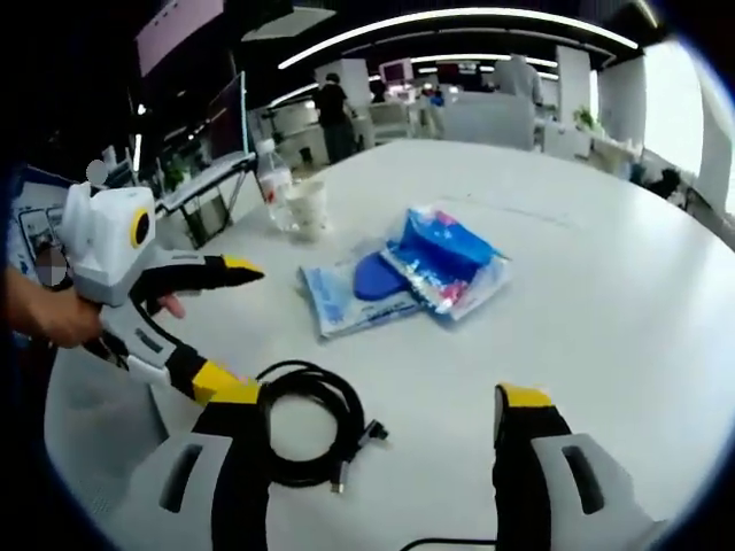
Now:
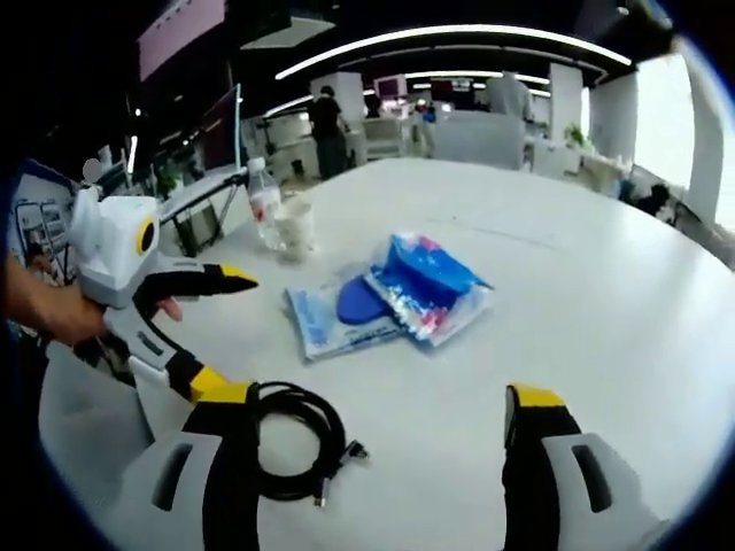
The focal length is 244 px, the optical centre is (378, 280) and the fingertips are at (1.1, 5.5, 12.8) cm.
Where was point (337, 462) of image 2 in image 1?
[355, 444]
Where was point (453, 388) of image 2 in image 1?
[474, 363]
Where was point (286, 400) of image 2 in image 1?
[302, 379]
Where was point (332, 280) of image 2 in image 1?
[347, 257]
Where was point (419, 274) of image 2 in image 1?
[437, 248]
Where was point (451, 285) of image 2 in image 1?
[471, 256]
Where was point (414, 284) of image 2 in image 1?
[431, 257]
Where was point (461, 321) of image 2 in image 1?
[482, 294]
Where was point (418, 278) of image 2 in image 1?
[436, 251]
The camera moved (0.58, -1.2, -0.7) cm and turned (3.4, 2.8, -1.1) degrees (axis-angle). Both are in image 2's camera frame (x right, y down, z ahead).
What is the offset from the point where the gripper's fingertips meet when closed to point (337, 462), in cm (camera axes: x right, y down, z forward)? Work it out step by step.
In image 1: (355, 444)
Lens distortion: too large to triangulate
Depth by eye: about 14.4 cm
Right of the camera: about -3.1 cm
Down from the camera: about 13.7 cm
From the fingertips = (right, down, depth) - fingertips = (-3.1, 13.7, 14.4) - (1.1, 5.5, 12.8) = (-4.2, 8.2, 1.6) cm
Between the fingers? no
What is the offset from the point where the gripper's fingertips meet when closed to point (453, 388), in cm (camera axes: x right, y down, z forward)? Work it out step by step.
In image 1: (474, 363)
Lens distortion: small
With the camera's turn undone = (474, 363) rotated by (-3.4, -2.8, 1.1) degrees = (461, 380)
Shift in x = 461 - 453 = 8 px, too small to triangulate
Depth by eye: about 19.7 cm
Right of the camera: about 6.7 cm
Down from the camera: about 9.8 cm
From the fingertips = (right, down, depth) - fingertips = (6.7, 9.8, 19.7) - (1.1, 5.5, 12.8) = (5.6, 4.3, 6.9) cm
Between the fingers? no
